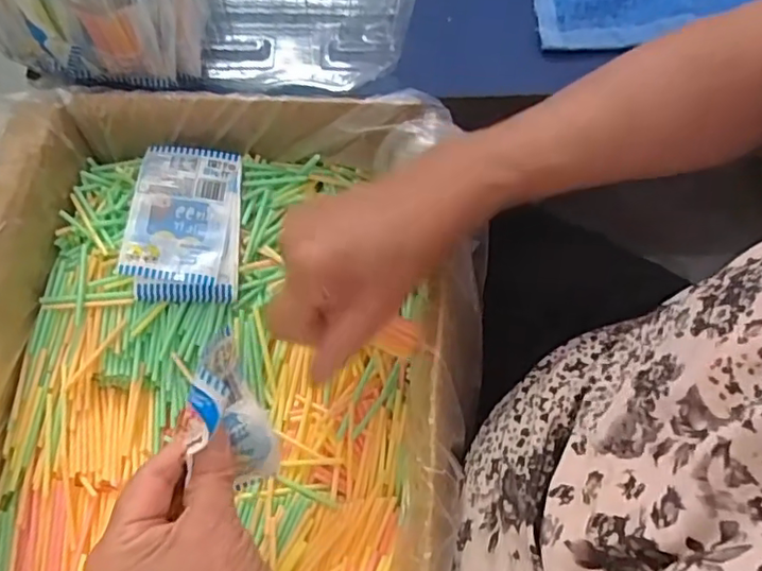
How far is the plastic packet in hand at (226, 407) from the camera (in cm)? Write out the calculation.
Endpoints: (218, 335), (270, 477)
Actual size ~ 7.6 cm
Size in pixels = sqrt((270 - 218)**2 + (477 - 335)**2) = 151 px
Focal length ~ 610 px
Distance = focal length * actual size / size in pixels = 610 * 7.6 / 151 = 30.7 cm
